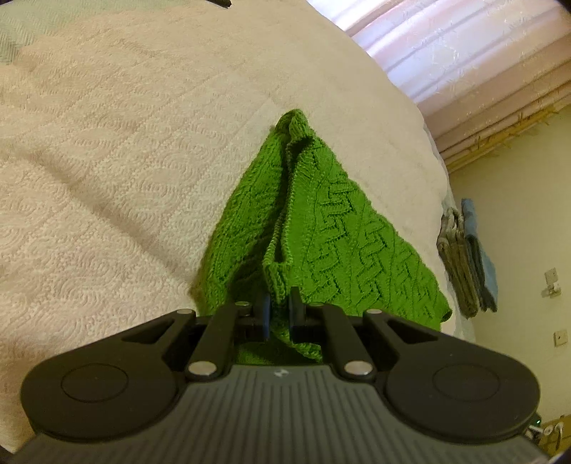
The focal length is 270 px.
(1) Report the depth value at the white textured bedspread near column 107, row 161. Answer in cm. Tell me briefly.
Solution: It's roughly 15.2 cm from the lens.
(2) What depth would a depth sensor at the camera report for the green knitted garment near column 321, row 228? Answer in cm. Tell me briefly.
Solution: 24.7 cm.
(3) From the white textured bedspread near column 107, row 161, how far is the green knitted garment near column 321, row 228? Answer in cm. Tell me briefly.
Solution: I get 19.4 cm.
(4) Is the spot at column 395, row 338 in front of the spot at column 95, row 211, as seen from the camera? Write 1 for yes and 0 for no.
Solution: 1
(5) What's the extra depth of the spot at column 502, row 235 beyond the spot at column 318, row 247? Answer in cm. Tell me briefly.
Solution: By about 113.9 cm.
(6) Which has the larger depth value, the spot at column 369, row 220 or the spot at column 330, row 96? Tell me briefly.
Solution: I think the spot at column 330, row 96.
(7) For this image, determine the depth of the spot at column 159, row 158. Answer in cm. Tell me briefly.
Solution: Close to 18.3 cm.
